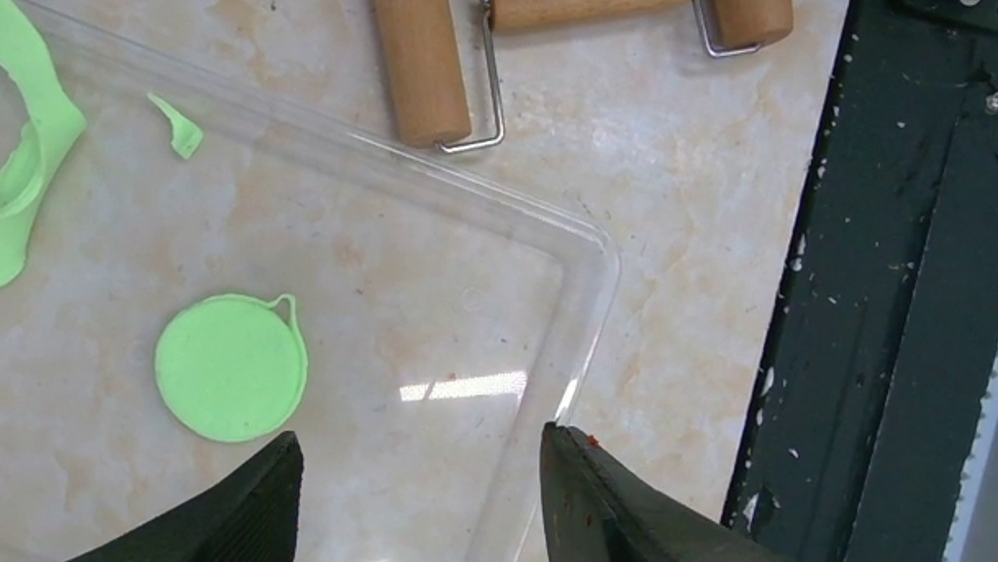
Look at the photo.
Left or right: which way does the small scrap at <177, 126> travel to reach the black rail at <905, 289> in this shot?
right

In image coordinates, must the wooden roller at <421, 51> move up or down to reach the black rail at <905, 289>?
down

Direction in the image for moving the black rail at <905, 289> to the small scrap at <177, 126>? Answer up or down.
up

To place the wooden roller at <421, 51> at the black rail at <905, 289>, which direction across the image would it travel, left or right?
right

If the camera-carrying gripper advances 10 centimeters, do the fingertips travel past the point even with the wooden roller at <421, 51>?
nope

